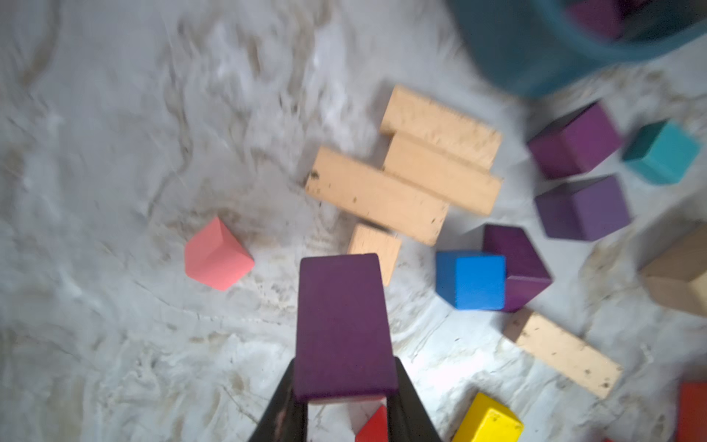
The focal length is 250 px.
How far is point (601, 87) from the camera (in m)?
0.170
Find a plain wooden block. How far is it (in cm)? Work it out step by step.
Location: (536, 333)
Endpoints: (553, 367), (573, 335)
Apparent size = sqrt((573 - 553)**2 + (367 - 335)**2) = 38 px
Actual size ~ 2.3 cm
Distance from the camera = focal length * actual size / apparent size = 250 * 2.3 / 38 = 15.1 cm
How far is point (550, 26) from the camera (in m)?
0.101
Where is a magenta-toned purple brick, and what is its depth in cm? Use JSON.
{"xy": [580, 139], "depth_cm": 14.0}
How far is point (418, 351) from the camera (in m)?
0.169
